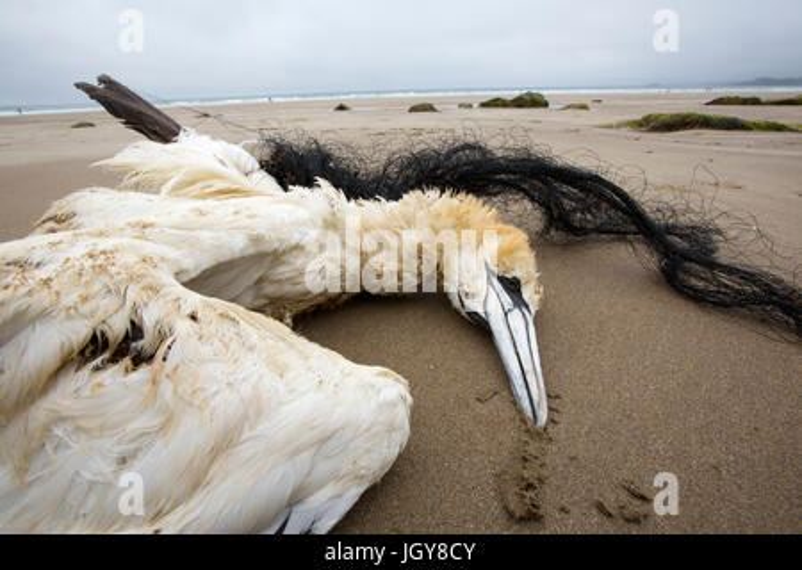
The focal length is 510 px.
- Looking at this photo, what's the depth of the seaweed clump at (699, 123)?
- ~3.53 metres
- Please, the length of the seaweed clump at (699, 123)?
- ~1.30 metres
